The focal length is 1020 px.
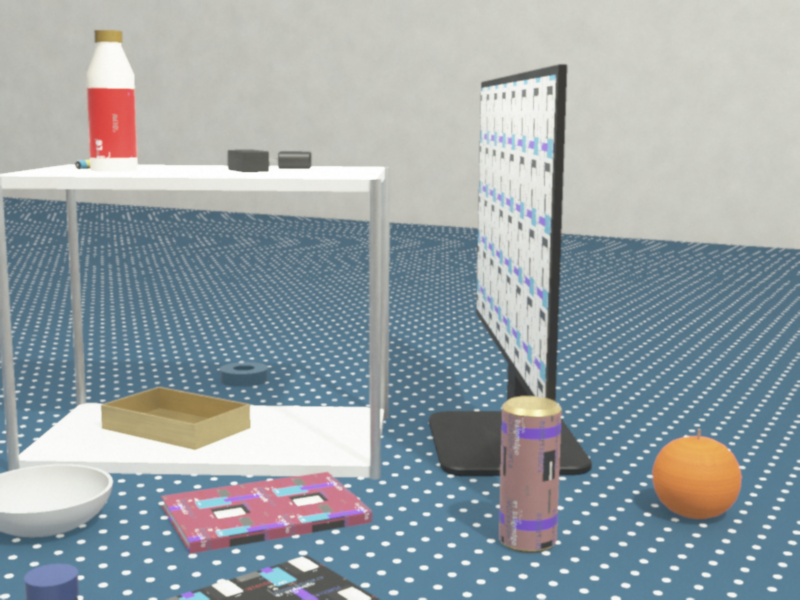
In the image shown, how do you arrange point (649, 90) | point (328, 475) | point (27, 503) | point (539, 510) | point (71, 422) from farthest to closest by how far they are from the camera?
1. point (649, 90)
2. point (71, 422)
3. point (328, 475)
4. point (27, 503)
5. point (539, 510)

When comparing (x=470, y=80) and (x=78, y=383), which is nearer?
(x=78, y=383)

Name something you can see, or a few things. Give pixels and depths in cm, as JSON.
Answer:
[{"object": "bowl", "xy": [48, 495], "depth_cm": 102.3}, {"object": "monitor", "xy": [516, 262], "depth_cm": 111.4}]

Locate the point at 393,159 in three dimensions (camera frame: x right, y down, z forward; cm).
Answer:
(-2.3, -50.4, 367.4)

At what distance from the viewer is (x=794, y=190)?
3.034 m

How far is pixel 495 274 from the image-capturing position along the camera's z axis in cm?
127.3

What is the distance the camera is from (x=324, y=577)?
2.465ft

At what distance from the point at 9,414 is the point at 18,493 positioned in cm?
12.6

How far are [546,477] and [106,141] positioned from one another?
60.7 centimetres

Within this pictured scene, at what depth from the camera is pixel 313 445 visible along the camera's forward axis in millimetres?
1180

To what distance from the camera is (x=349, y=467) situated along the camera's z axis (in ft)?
3.656

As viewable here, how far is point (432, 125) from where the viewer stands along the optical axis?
3.578m

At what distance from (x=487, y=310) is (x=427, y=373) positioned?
0.817 ft

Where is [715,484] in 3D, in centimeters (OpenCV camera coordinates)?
(29.9, 17.5, 97.0)

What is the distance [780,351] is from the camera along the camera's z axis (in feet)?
5.660

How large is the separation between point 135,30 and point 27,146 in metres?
0.821

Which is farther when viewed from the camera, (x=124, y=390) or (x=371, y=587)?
(x=124, y=390)

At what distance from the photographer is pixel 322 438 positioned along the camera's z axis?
47.48 inches
